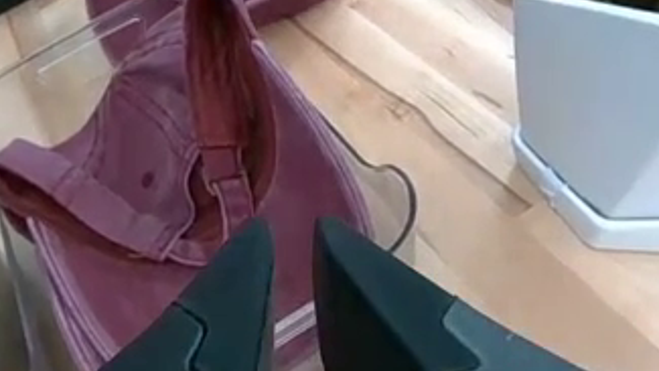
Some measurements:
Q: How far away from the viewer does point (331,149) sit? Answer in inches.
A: About 11.5 in.
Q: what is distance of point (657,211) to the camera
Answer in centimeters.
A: Maybe 31.4 cm.
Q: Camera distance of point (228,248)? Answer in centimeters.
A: Around 9.2 cm.
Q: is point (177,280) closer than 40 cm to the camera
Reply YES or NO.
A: YES.
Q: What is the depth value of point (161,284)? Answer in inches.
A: 12.7 in from the camera.
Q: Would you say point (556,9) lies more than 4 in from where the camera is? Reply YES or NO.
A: YES.
